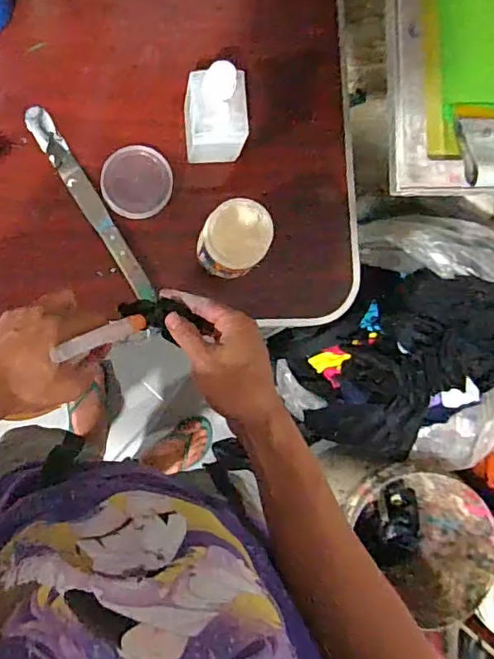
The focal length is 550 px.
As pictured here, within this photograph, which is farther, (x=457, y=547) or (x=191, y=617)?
(x=457, y=547)

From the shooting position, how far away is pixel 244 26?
0.824m

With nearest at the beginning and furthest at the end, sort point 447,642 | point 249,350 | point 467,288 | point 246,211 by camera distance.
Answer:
1. point 249,350
2. point 246,211
3. point 467,288
4. point 447,642

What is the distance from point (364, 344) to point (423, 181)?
0.541 metres

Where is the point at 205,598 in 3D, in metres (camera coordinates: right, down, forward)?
(-0.025, 0.145, 0.300)

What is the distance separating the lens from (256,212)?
68.4 centimetres

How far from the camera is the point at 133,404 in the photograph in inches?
55.52

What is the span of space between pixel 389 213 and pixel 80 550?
1.244m

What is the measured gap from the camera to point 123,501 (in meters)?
0.393

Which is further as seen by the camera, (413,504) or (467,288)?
(413,504)

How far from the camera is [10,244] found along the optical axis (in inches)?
28.16

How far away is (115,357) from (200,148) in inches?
31.41

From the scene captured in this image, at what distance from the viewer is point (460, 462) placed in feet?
3.970

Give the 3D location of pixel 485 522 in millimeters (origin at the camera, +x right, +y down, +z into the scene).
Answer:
(459, 383, 1195)

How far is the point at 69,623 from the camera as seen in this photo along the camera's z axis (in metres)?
0.255

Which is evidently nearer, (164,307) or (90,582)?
(90,582)

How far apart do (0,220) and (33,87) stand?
197mm

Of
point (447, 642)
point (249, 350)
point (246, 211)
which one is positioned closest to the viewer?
point (249, 350)

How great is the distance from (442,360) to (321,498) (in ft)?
2.714

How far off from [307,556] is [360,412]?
887mm

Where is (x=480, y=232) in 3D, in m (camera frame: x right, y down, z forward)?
(0.493, -0.212, 1.300)

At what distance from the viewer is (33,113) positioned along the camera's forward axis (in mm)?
725

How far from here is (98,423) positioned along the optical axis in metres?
1.352
